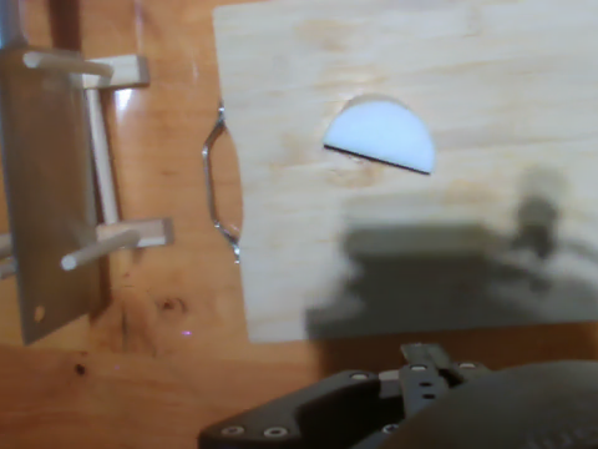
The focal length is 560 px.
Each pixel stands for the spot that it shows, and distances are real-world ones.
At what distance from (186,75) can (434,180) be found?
194mm

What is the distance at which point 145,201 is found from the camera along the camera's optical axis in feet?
1.425

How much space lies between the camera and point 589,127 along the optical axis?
0.377 meters

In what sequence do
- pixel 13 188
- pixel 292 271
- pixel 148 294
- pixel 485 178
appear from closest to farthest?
pixel 13 188 < pixel 485 178 < pixel 292 271 < pixel 148 294

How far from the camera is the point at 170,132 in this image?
0.424 metres

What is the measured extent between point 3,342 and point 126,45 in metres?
0.255

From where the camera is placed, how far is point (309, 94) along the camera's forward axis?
393 millimetres

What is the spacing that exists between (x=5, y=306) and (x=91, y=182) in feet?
0.436

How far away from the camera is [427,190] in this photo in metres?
0.396

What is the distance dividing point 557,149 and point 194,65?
26.3 centimetres

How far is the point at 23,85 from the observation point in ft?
1.139

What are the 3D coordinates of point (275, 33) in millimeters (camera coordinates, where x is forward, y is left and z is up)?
(389, 16, 131)

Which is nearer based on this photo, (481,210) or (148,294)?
(481,210)

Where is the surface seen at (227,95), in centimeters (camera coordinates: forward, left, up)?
(39.9, 5.0, 9.1)

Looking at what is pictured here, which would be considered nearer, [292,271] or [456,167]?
[456,167]

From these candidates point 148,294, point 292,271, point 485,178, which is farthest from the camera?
point 148,294

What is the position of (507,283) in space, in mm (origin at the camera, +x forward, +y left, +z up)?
(401, -151, -43)

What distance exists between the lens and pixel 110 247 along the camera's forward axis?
0.370 meters

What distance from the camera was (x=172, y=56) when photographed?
41.5 centimetres

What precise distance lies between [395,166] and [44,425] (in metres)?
0.354

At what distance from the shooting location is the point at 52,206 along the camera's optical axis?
0.375 m

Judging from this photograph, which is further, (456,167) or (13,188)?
(456,167)

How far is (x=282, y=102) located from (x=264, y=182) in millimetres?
58
